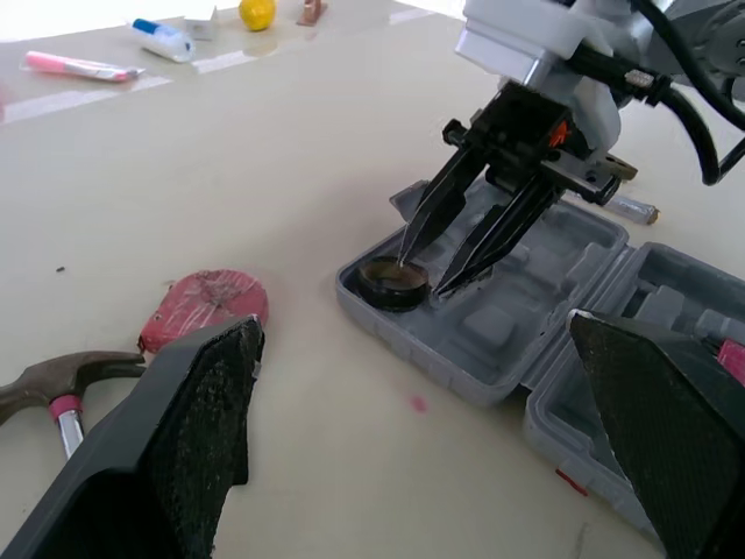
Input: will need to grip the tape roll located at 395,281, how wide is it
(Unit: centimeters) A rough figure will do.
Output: 4 cm.
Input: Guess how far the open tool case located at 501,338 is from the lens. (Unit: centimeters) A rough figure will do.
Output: 25 cm.
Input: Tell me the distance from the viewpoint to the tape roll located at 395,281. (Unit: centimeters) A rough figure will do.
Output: 26 cm.
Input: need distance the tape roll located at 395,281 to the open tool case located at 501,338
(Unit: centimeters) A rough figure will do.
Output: 7 cm.
